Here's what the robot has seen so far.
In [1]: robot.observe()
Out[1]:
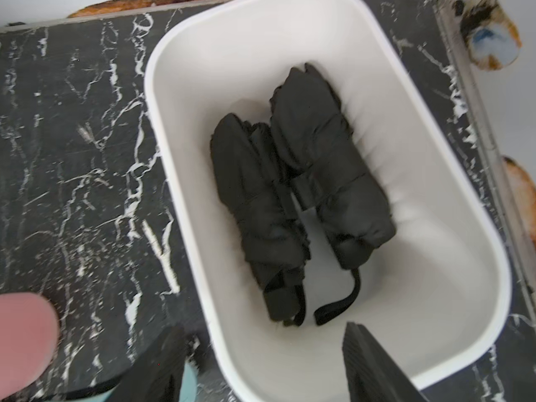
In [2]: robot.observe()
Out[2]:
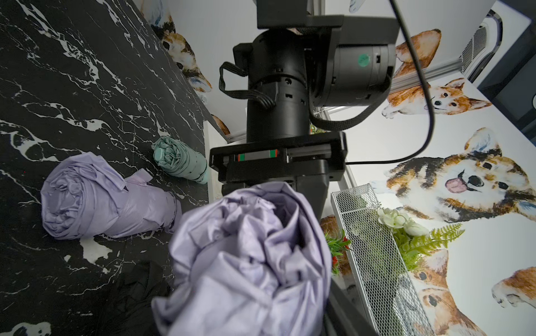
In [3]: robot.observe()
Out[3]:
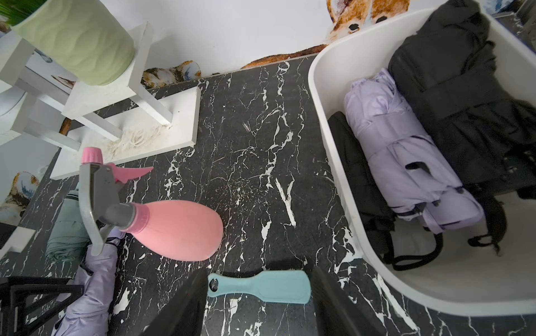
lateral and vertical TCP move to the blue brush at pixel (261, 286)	0.1 cm to the right, 16.1 cm down
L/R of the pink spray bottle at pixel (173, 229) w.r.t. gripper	left
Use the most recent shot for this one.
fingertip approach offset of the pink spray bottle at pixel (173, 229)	11.6 cm
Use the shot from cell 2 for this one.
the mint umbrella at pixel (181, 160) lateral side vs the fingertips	left
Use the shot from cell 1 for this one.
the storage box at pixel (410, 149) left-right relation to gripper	right
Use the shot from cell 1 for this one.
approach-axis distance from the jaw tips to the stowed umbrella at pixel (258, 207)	13.9 cm
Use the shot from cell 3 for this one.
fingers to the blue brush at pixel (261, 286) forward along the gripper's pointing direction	10.2 cm
